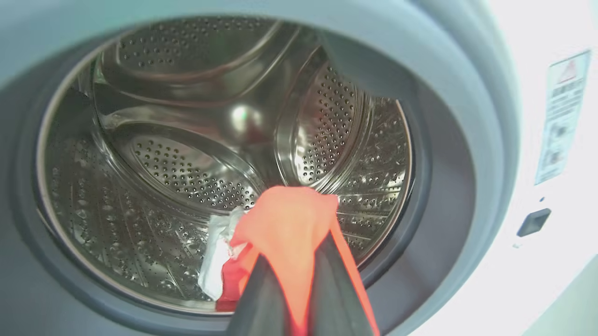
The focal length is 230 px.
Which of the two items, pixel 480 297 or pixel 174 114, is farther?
pixel 174 114

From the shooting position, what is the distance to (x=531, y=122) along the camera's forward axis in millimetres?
95

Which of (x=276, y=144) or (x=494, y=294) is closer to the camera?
(x=494, y=294)

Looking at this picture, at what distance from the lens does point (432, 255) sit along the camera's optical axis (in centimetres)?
17.2

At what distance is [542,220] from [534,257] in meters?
0.050

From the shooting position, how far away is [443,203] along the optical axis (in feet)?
0.475

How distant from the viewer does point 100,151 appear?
0.328m

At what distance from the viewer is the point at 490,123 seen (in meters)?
0.086

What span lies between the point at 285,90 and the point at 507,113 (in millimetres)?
359

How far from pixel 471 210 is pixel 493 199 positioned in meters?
0.012

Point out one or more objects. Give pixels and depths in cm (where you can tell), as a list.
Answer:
- soft bright red fabric garment (285, 219)
- steel perforated drum (187, 172): 43.8 cm

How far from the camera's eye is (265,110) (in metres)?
0.423

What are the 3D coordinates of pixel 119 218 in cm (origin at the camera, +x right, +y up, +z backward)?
(-25.7, -7.9, -32.1)

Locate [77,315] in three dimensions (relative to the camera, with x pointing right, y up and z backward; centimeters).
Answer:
(-17.3, -11.9, -16.7)

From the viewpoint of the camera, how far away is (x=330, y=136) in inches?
18.63

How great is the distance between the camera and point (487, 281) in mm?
174

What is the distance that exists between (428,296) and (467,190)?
11.3 centimetres

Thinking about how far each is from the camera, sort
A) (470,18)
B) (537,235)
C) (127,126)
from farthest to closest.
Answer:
(127,126) > (537,235) > (470,18)
